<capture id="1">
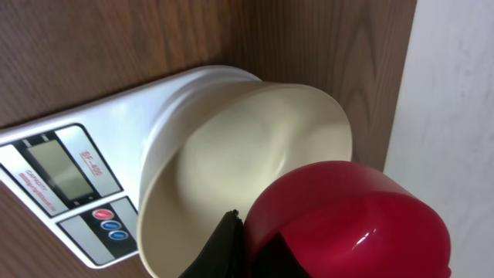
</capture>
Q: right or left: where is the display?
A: Left
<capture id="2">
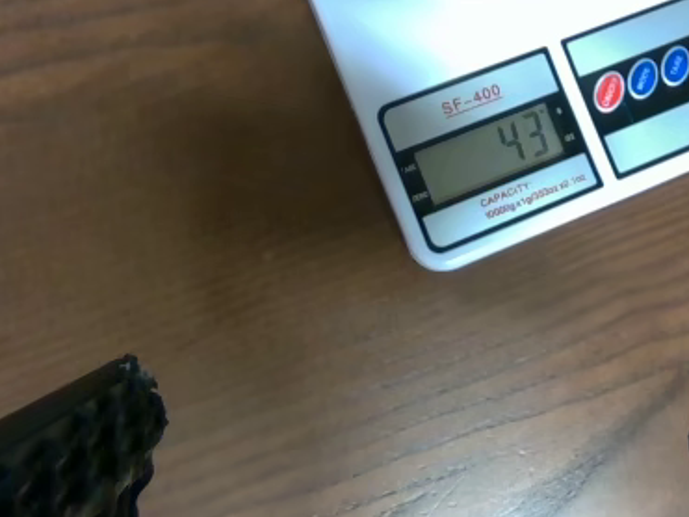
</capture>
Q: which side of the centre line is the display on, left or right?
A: Right
